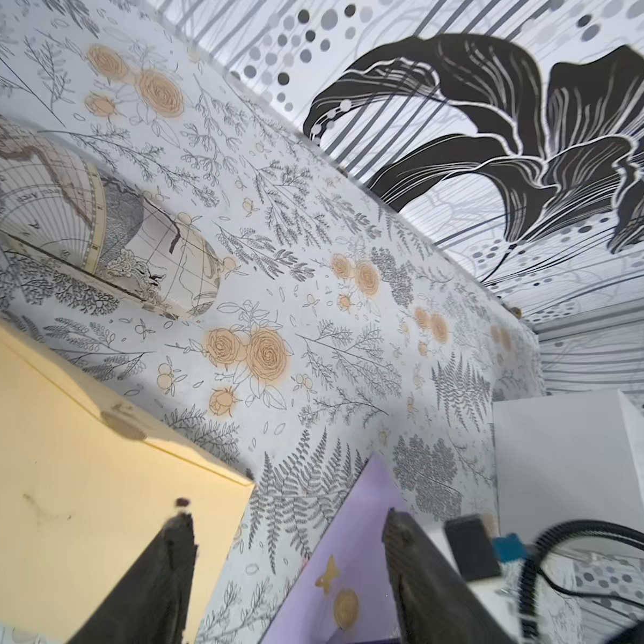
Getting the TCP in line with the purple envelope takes 6 centimetres right and 23 centimetres down.
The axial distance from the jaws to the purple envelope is 12 centimetres.
